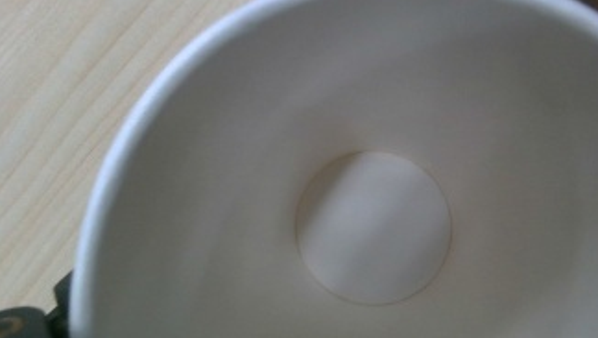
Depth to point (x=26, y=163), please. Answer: 17.7 centimeters
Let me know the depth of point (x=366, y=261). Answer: 15.1 centimeters
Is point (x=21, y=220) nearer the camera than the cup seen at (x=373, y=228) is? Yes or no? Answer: No
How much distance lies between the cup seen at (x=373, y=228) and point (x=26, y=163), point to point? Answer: 14.7 centimeters
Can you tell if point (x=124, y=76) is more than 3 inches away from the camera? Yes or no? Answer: Yes
